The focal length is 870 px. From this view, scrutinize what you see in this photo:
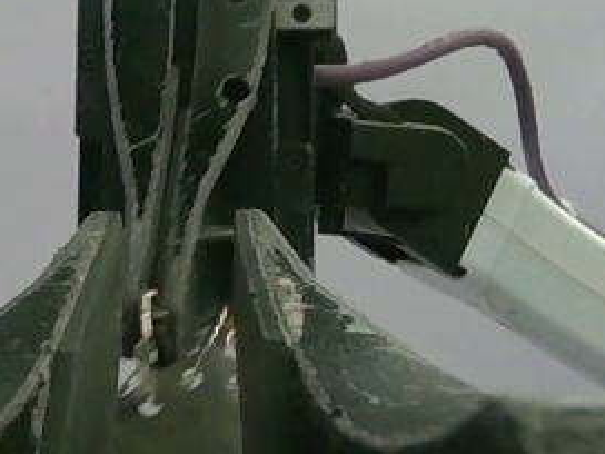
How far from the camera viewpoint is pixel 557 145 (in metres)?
0.777

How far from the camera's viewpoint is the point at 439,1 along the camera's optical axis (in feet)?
2.594

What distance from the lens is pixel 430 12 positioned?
2.594 feet

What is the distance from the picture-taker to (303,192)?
262mm

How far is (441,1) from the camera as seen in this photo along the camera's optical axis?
79.0 centimetres

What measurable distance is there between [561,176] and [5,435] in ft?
2.472

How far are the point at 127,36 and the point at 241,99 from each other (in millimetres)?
38

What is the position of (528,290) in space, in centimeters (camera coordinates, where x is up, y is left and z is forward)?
(-2.5, -9.2, 37.9)

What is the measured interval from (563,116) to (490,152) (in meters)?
0.449

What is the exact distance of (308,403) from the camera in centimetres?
7.6

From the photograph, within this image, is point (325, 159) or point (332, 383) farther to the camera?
point (325, 159)

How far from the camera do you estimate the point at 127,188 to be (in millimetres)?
207

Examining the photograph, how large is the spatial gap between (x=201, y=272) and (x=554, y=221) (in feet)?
0.742

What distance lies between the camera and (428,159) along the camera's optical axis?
13.44 inches

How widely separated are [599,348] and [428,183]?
4.75 inches

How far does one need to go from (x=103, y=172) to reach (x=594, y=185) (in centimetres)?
60.2

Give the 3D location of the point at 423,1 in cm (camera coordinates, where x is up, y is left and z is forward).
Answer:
(20.6, -11.0, 79.1)

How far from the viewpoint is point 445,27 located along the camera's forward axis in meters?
0.789

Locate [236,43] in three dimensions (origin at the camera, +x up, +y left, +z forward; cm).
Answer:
(5.0, 1.8, 23.4)
